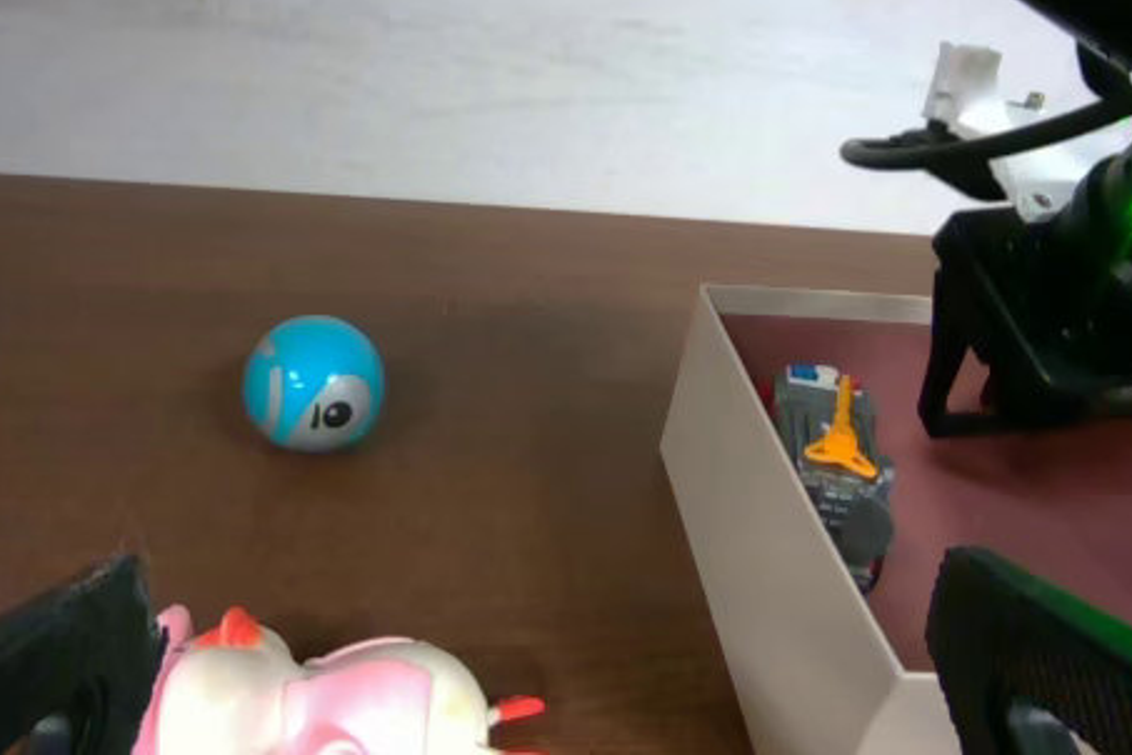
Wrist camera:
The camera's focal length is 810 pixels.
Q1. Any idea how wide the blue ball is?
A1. approx. 58 millimetres

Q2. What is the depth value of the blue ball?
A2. approx. 330 millimetres

